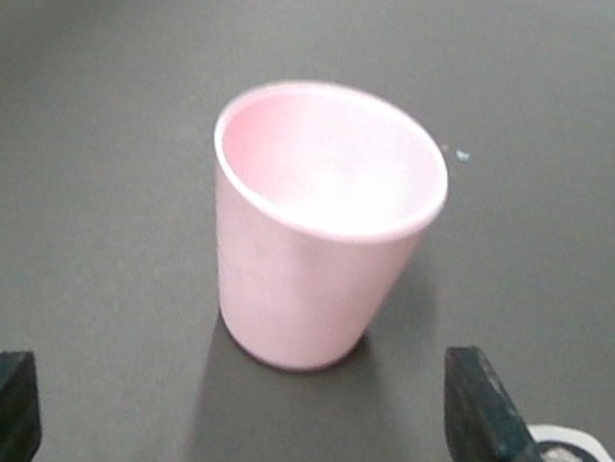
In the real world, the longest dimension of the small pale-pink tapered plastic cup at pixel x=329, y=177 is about 98mm.
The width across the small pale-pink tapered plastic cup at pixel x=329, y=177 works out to 67mm.
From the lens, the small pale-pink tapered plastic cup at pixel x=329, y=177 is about 261mm away.
